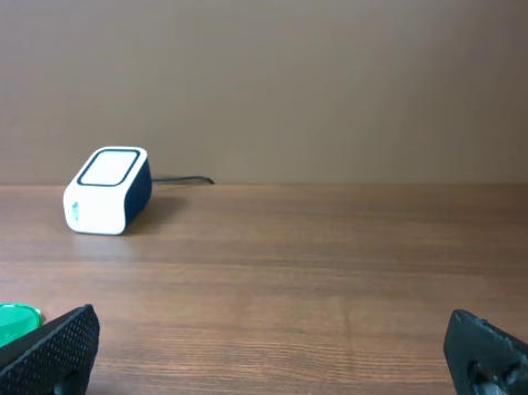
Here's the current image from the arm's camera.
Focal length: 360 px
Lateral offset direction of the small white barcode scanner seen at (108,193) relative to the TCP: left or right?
Left.

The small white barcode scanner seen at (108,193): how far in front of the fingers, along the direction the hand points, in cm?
36.2 centimetres.

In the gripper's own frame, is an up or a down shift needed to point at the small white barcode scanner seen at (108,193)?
Down.

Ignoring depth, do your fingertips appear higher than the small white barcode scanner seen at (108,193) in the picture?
No.

